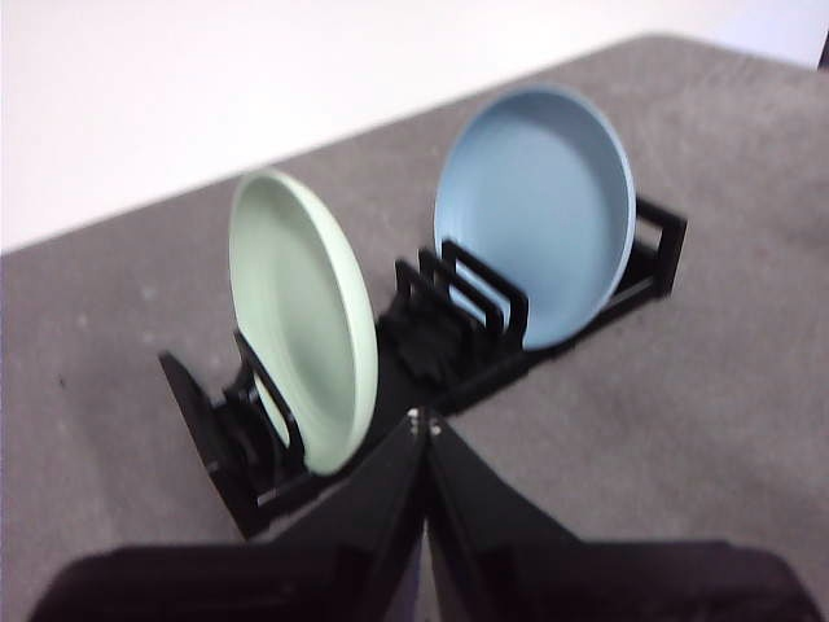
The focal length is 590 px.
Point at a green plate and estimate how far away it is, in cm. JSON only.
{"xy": [301, 297], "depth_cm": 42.1}
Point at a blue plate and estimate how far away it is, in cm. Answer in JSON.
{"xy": [536, 193], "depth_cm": 47.9}
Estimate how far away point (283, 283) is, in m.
0.440
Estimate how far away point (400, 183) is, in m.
0.725
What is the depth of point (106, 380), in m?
0.514
